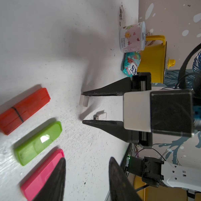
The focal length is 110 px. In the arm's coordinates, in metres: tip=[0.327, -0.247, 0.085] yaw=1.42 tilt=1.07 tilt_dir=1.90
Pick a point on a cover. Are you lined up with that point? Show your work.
Cover: at (84, 101)
Spot straight below the gripper: (41, 145)
Error right in the image ≈ 0.085 m
Error up in the image ≈ 0.040 m
Image right, in the arm's axes = (cos(yaw), sin(yaw)) = (cos(1.42), sin(1.42)) = (0.150, 0.989)
Image up, in the arm's axes = (-sin(yaw), cos(yaw)) = (-0.989, 0.150)
Move = error right * image right + error up * image up = 0.085 * (0.150, 0.989) + 0.040 * (-0.989, 0.150) = (-0.027, 0.090) m
Goal = tip + move = (0.327, -0.247) + (-0.027, 0.090) = (0.300, -0.157) m
Length of the move = sqrt((-0.027)^2 + 0.090^2) = 0.094 m
Lined up (within 0.02 m)? 0.094 >= 0.02, so no
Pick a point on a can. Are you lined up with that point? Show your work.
Can: at (133, 37)
Spot straight below the gripper: (41, 145)
Error right in the image ≈ 0.275 m
Error up in the image ≈ 0.202 m
Image right, in the arm's axes = (cos(yaw), sin(yaw)) = (cos(1.42), sin(1.42)) = (0.150, 0.989)
Image up, in the arm's axes = (-sin(yaw), cos(yaw)) = (-0.989, 0.150)
Move = error right * image right + error up * image up = 0.275 * (0.150, 0.989) + 0.202 * (-0.989, 0.150) = (-0.159, 0.302) m
Goal = tip + move = (0.327, -0.247) + (-0.159, 0.302) = (0.168, 0.055) m
Length of the move = sqrt((-0.159)^2 + 0.302^2) = 0.341 m
Lined up (within 0.02 m)? 0.341 >= 0.02, so no
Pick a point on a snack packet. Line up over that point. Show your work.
Snack packet: at (131, 65)
Spot straight below the gripper: (41, 145)
Error right in the image ≈ 0.331 m
Error up in the image ≈ 0.139 m
Image right, in the arm's axes = (cos(yaw), sin(yaw)) = (cos(1.42), sin(1.42)) = (0.150, 0.989)
Image up, in the arm's axes = (-sin(yaw), cos(yaw)) = (-0.989, 0.150)
Move = error right * image right + error up * image up = 0.331 * (0.150, 0.989) + 0.139 * (-0.989, 0.150) = (-0.088, 0.348) m
Goal = tip + move = (0.327, -0.247) + (-0.088, 0.348) = (0.239, 0.101) m
Length of the move = sqrt((-0.088)^2 + 0.348^2) = 0.359 m
Lined up to begin with (within 0.02 m)? 0.359 >= 0.02, so no
